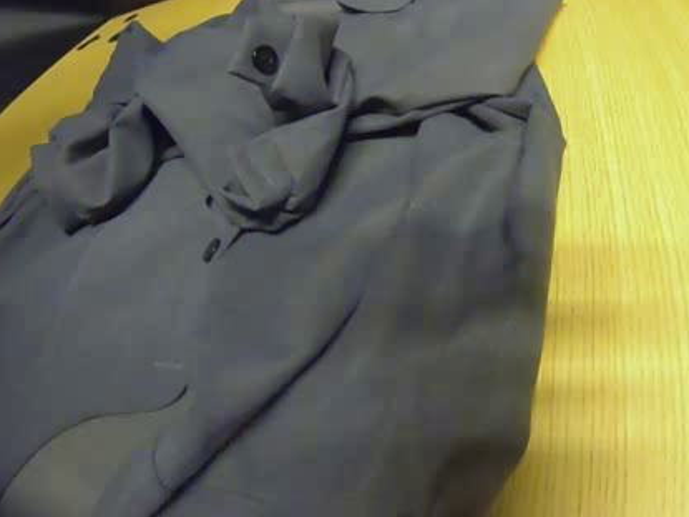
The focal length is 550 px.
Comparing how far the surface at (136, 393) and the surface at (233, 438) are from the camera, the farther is the surface at (136, 393).
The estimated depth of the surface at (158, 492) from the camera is 16.9 cm.
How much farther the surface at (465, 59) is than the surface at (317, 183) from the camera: 6.5 cm.
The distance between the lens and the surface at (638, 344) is 18.1 cm.
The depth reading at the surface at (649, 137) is 25.8 cm.
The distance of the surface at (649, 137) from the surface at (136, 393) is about 30.0 cm.
